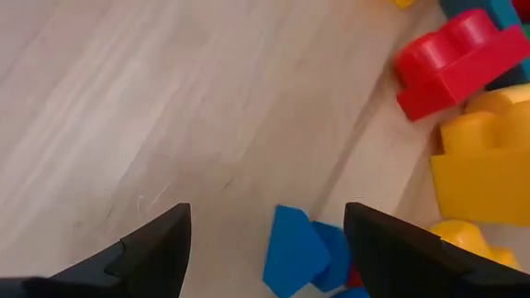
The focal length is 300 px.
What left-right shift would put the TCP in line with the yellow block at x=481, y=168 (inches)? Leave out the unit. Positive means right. 4.5
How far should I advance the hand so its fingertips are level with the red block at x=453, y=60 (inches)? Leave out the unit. 2.6
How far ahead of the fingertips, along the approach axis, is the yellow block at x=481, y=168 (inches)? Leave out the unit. 1.8
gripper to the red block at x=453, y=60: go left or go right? right
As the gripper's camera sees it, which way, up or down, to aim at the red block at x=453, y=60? up
